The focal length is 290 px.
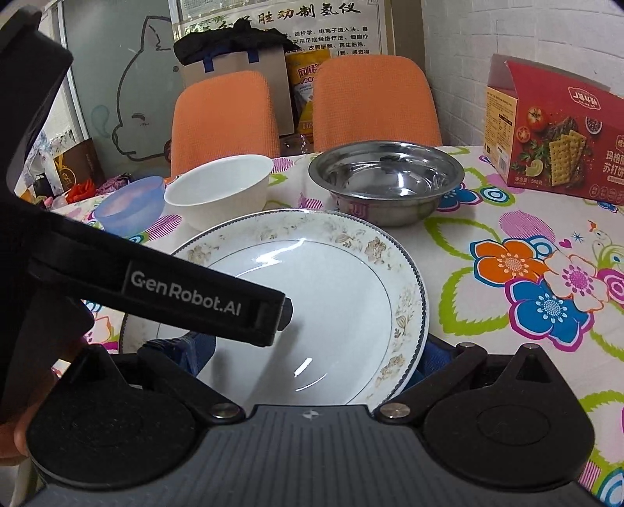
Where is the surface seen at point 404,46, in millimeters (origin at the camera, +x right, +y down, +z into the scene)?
(391, -895, 969)

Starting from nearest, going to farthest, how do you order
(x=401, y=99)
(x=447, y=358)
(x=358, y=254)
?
(x=447, y=358)
(x=358, y=254)
(x=401, y=99)

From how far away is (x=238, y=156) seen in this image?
1.017 feet

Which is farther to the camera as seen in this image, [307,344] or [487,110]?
[487,110]

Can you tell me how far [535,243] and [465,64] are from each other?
79.5 cm

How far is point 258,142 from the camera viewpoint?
2.477 feet

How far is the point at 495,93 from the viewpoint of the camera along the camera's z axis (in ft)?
0.92

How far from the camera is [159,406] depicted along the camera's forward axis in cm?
5.1

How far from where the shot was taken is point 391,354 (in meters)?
0.12

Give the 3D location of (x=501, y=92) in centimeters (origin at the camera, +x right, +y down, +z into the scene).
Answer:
(23.1, -20.0, 26.0)

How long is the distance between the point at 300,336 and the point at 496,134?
13.85 inches

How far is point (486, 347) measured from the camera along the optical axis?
144 mm

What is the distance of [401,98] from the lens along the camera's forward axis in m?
0.72

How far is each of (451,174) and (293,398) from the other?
0.22 m

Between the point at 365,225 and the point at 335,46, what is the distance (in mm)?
1189

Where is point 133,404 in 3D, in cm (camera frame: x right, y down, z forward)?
(-4.0, 3.3, 5.0)

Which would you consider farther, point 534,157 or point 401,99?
point 401,99

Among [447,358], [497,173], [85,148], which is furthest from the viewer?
[85,148]

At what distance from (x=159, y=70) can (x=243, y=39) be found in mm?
553

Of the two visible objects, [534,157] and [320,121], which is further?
[320,121]

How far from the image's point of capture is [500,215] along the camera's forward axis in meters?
0.24

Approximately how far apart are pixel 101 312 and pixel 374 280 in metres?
0.23

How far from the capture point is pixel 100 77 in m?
1.03
